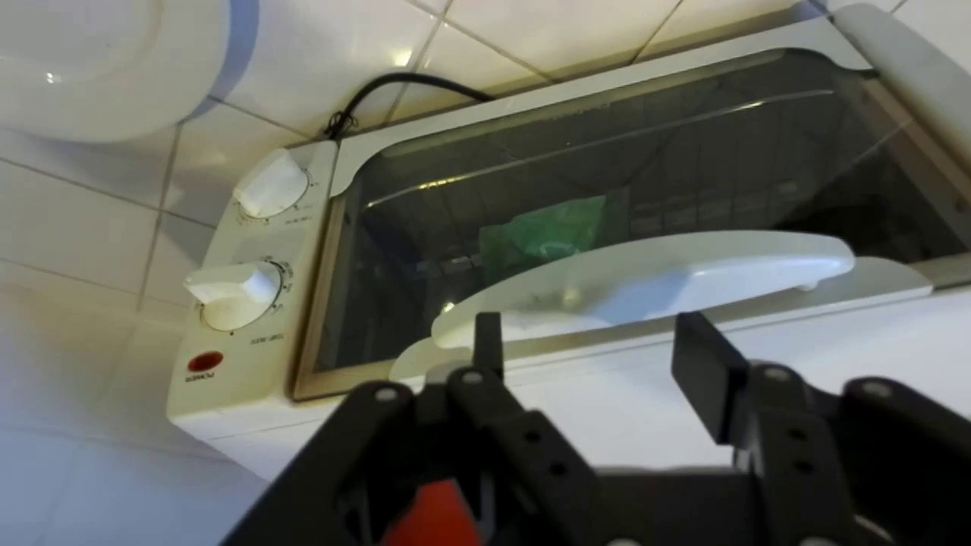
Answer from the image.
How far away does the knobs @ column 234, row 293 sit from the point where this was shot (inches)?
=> 9.8 inches.
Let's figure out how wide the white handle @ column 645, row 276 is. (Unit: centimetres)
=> 2.8 centimetres.
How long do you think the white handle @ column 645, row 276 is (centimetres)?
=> 14.3 centimetres.
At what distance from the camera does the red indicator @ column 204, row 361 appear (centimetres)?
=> 24.4 centimetres.
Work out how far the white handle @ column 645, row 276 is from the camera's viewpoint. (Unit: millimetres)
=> 179 millimetres.
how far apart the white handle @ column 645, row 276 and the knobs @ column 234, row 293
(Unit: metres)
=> 0.178 metres.
